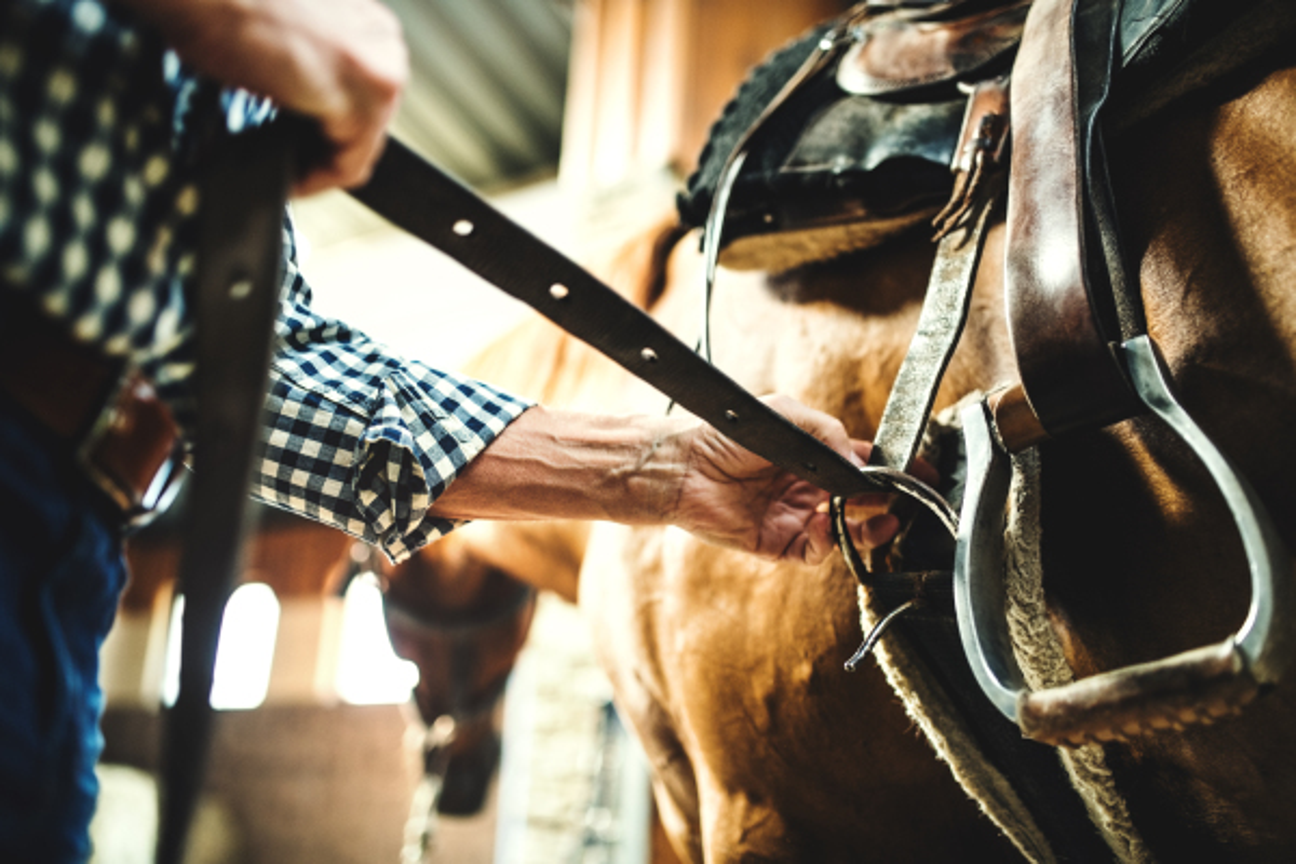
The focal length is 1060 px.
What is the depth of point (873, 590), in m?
0.659
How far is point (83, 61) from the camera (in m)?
0.465
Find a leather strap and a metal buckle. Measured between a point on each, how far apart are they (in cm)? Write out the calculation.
Leather strap: at (608, 322), depth ≈ 60.2 cm
Metal buckle: at (115, 484), depth ≈ 51.8 cm
Gap in the image plane ≈ 25.3 cm
Depth gap = 60.2 - 51.8 = 8.4 cm
Straight-line distance = √(gap in the image plane² + depth gap²) = √(25.3² + 8.4²) = 26.7 cm
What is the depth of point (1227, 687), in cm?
47.0
